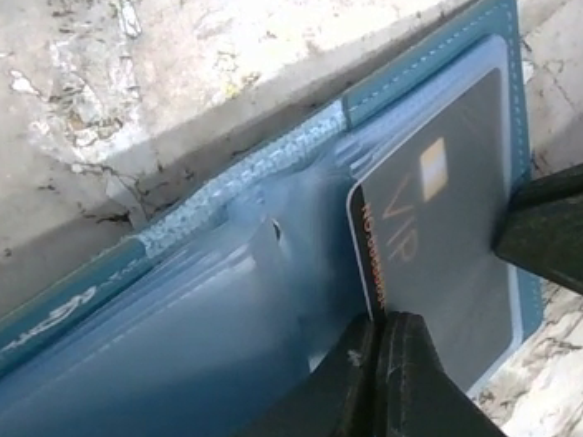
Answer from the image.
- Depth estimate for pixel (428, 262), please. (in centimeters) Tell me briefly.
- It's 15.2 cm away.
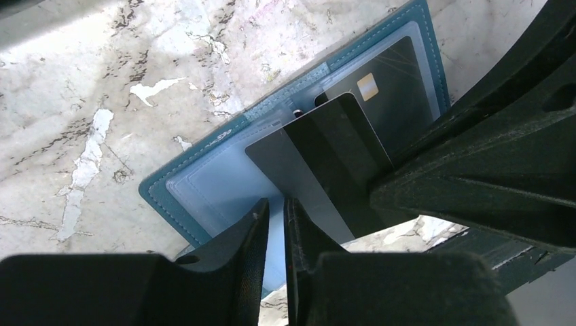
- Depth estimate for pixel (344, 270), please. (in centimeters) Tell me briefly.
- It's 3.3 cm away.
